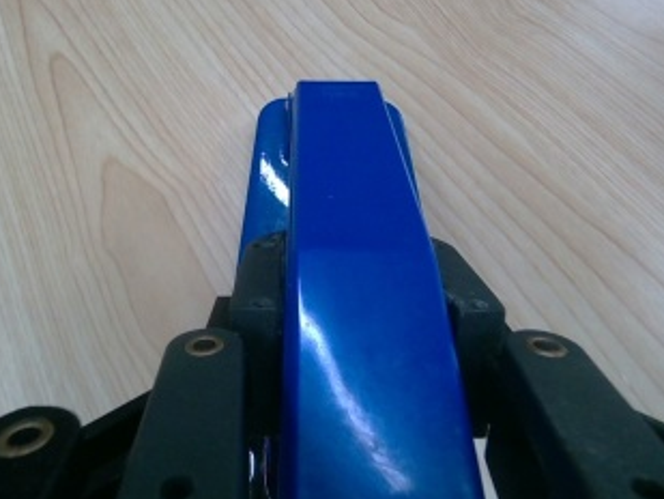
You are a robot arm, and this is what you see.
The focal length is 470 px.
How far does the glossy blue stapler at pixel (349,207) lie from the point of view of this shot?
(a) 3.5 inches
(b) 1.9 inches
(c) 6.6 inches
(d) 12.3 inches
(a)
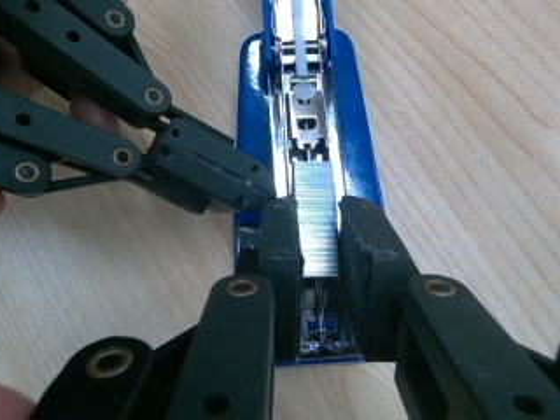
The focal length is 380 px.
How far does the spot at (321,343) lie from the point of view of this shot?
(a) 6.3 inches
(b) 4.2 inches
(b)
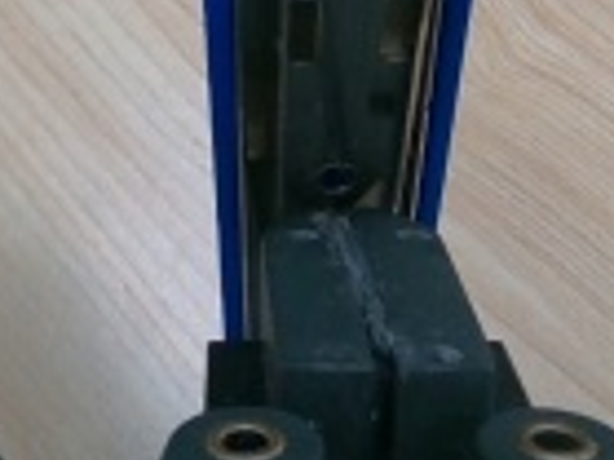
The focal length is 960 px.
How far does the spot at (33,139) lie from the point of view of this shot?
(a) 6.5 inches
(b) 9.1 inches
(b)
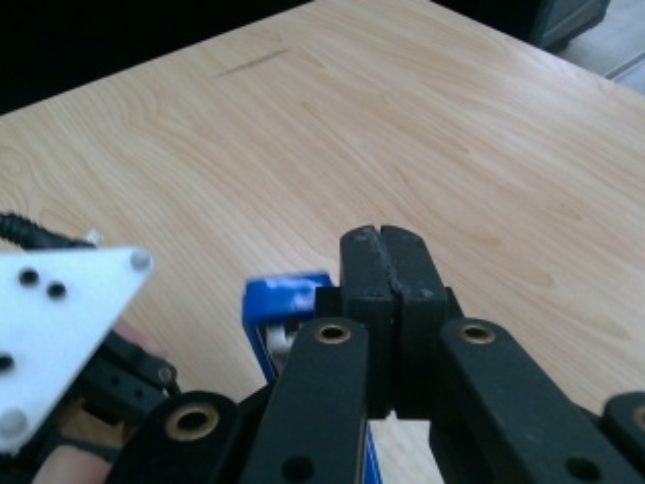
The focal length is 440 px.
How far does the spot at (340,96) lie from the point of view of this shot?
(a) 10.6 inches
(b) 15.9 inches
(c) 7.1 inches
(b)
